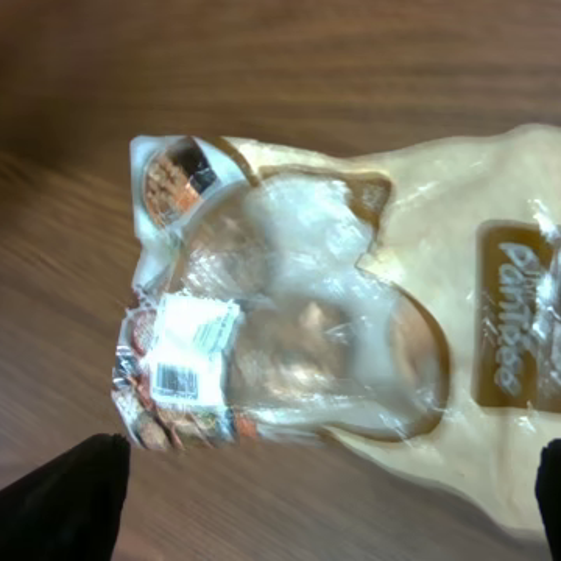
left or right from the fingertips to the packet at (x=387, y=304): Right.
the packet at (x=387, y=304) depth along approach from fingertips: 13 cm.
